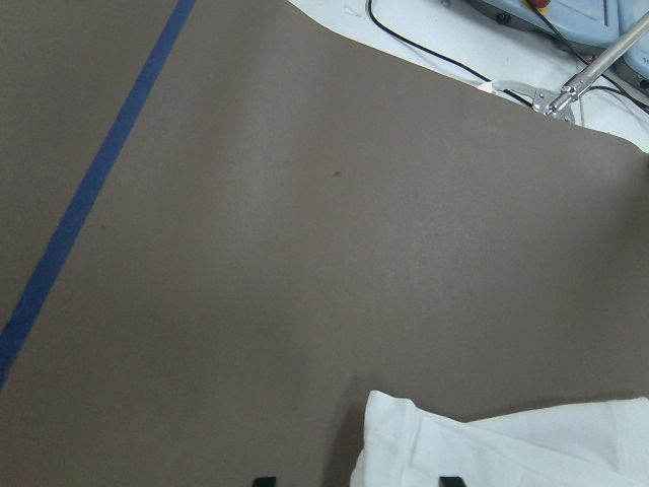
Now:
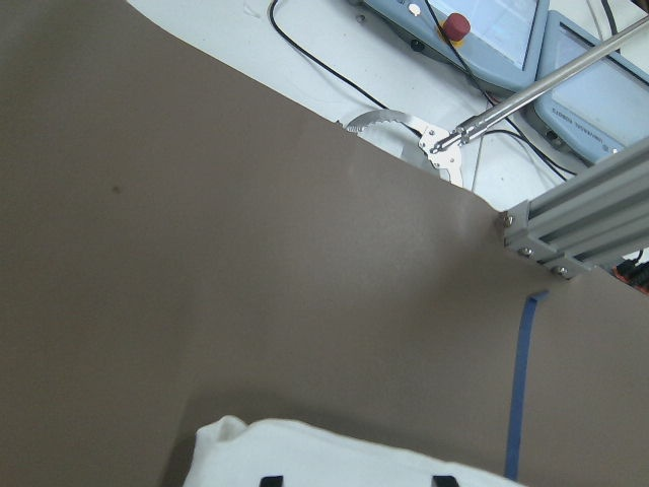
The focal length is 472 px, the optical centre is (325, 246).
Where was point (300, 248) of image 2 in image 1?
[493, 206]
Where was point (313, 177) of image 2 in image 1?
[485, 142]
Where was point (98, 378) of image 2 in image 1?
[372, 335]
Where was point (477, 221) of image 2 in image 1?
[632, 164]
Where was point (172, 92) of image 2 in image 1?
[354, 84]
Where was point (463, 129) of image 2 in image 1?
[571, 88]
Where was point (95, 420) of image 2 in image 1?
[381, 370]
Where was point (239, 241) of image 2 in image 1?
[444, 206]
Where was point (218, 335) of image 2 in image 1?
[452, 289]
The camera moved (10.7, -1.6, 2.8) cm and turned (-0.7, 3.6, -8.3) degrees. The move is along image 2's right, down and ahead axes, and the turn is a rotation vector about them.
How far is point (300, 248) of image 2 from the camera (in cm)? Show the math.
Match in image 1: (493, 206)
Lens distortion: small
With the camera's turn undone = (493, 206) rotated by (0.7, -3.6, 8.3) degrees = (465, 223)
Disparity in x = 465 - 300 = 165 px
Pixels from centre = 465 - 325 = 140 px
Depth = (focal length * move right - pixels from centre * move ahead) / disparity = (472 * 10.7 - 140 * 2.8) / 165 = (5050.4 - 392) / 165 = 4658.4 / 165 = 28.2 cm
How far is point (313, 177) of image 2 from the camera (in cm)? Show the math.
Match in image 1: (485, 142)
Lens distortion: small
With the camera's turn undone = (485, 142) rotated by (0.7, -3.6, 8.3) degrees = (466, 160)
Disparity in x = 466 - 313 = 153 px
Pixels from centre = 466 - 325 = 141 px
Depth = (focal length * move right - pixels from centre * move ahead) / disparity = (472 * 10.7 - 141 * 2.8) / 153 = (5050.4 - 394.8) / 153 = 4655.6 / 153 = 30.4 cm
